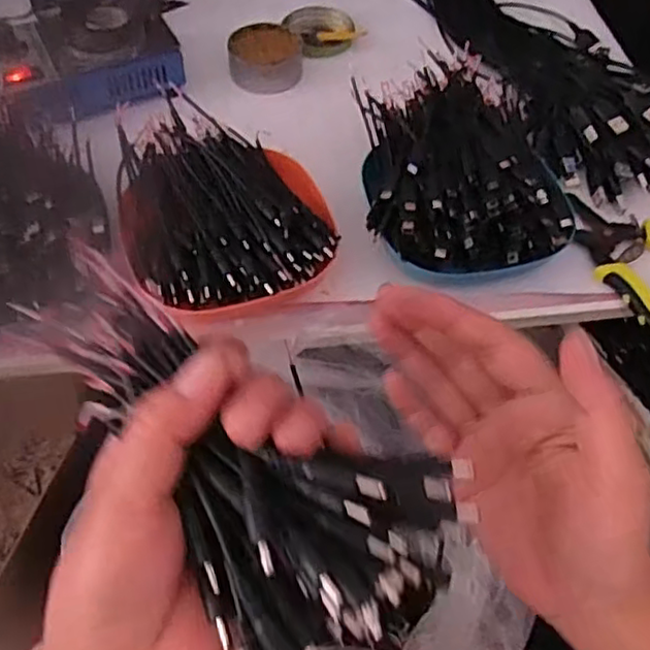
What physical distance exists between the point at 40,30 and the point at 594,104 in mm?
449

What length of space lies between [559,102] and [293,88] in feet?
0.733

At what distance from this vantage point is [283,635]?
0.707 feet

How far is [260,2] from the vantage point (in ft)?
2.214

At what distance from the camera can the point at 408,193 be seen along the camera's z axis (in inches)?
17.67

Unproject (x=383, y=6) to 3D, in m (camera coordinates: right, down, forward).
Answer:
(0.057, -0.309, 0.671)

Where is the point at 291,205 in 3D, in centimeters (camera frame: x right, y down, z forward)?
(-2.2, -7.9, 45.6)

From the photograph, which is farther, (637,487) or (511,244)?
(511,244)

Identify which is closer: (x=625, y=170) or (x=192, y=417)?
(x=192, y=417)

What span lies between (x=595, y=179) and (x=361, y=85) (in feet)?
0.640

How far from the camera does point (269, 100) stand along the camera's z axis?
23.49 inches

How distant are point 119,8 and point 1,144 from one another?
181 millimetres

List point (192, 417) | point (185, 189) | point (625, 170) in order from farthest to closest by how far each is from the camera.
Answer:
point (625, 170)
point (185, 189)
point (192, 417)

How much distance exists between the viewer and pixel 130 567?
0.714 feet

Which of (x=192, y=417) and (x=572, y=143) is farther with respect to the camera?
(x=572, y=143)

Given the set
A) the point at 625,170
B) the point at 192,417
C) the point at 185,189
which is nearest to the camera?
the point at 192,417

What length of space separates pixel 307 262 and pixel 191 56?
290 mm

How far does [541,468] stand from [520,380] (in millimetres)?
40

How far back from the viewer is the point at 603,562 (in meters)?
0.266

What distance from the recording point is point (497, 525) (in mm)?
311

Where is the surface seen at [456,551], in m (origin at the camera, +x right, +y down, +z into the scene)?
(0.071, 0.123, 0.375)

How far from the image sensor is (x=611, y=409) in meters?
0.265

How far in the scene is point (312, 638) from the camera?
0.224m
